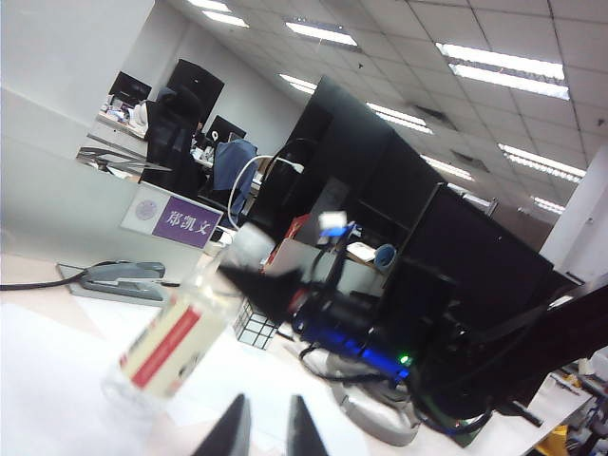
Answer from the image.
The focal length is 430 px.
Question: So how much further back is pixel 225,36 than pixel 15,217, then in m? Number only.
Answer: 4.69

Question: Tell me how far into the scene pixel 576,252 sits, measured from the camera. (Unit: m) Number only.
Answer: 3.34

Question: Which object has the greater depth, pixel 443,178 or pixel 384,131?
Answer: pixel 443,178

